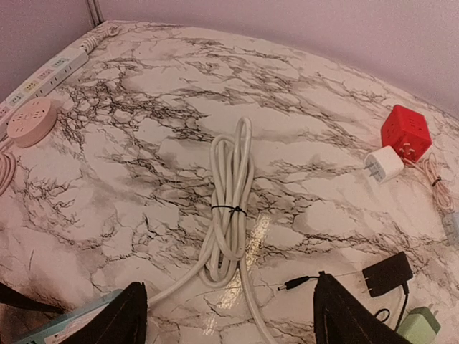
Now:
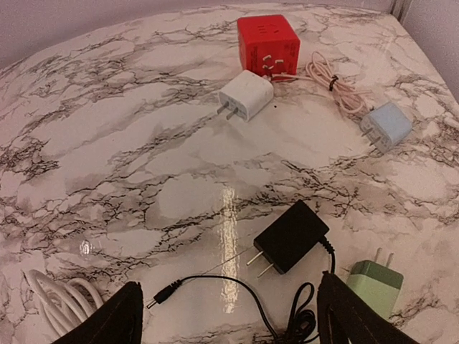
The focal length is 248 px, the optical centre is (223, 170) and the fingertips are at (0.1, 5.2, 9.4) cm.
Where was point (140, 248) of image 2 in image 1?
[283, 241]
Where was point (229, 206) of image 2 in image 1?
[354, 238]
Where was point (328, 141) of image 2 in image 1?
[421, 221]
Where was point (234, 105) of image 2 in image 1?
[377, 169]
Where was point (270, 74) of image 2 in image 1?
[402, 157]
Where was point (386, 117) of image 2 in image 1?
out of view
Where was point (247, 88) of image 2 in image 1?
[389, 161]
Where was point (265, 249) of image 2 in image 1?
[370, 277]
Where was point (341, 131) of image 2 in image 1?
[430, 217]
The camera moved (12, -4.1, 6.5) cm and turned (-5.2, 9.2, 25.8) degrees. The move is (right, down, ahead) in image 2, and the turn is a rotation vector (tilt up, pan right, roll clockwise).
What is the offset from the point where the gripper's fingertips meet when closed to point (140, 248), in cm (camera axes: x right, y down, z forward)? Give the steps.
Match in image 1: (283, 241)
Lens distortion: too large to triangulate
Depth by eye ≈ 20.4 cm
Right of the camera ≈ -7.4 cm
Down from the camera ≈ 6.9 cm
From the fingertips = (right, down, depth) - fingertips = (-7.4, 6.9, 20.4) - (0.1, 5.2, 9.4) = (-7.5, 1.7, 11.0) cm
Between the fingers? no
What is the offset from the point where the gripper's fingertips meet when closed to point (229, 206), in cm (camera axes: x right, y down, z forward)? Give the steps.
Match in image 1: (354, 238)
Lens distortion: too large to triangulate
Depth by eye ≈ 21.5 cm
Right of the camera = (x - centre x) × depth / focal length = (229 - 223) × 21.5 / 248 = 0.5 cm
Down from the camera = (y - centre y) × depth / focal length = (206 - 170) × 21.5 / 248 = 3.1 cm
From the fingertips = (right, down, depth) - fingertips = (0.5, 3.1, 21.5) - (0.1, 5.2, 9.4) = (0.4, -2.1, 12.1) cm
Between the fingers? no
